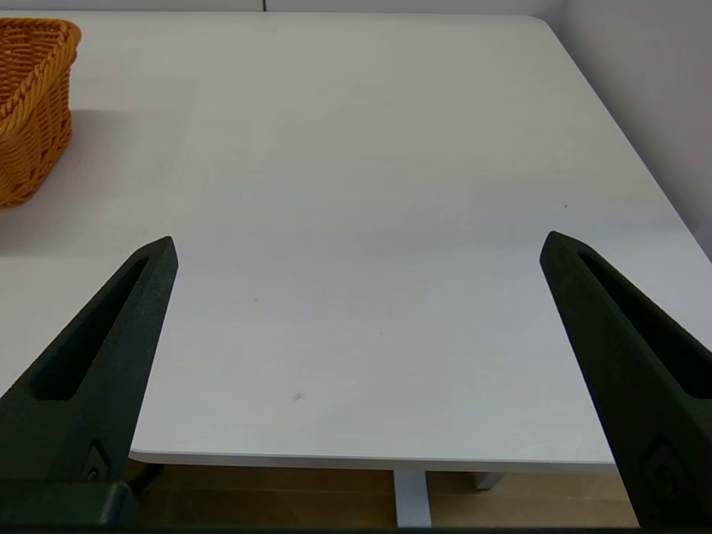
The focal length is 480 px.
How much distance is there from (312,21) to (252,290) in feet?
1.497

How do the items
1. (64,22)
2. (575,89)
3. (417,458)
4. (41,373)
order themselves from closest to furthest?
1. (41,373)
2. (417,458)
3. (64,22)
4. (575,89)

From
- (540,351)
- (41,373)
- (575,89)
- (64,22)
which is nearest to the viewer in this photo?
(41,373)

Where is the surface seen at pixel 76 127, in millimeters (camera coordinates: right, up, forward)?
(-271, 136, 440)

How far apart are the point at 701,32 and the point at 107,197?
1.668ft

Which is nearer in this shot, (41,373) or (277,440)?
(41,373)

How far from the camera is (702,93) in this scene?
0.420 metres

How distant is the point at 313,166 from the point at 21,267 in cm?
23.8

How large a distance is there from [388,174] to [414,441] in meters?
0.230

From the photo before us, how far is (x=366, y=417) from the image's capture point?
0.262 metres

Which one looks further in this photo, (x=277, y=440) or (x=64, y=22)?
(x=64, y=22)

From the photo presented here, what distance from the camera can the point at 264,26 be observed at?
0.610 m

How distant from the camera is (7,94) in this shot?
0.423m

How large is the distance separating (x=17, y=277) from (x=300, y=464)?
235 millimetres

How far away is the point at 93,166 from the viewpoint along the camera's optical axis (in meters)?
0.401

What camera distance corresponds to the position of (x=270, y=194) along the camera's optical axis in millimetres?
386

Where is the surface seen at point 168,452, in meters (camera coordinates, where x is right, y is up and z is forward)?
(-0.098, -0.097, 0.240)

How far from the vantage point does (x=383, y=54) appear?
566 millimetres

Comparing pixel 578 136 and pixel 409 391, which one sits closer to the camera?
pixel 409 391

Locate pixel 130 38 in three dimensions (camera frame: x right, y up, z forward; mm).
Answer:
(-283, 287, 575)

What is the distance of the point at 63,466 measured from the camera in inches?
2.55

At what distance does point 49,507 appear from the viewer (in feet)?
0.183

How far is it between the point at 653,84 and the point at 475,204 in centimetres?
23.9
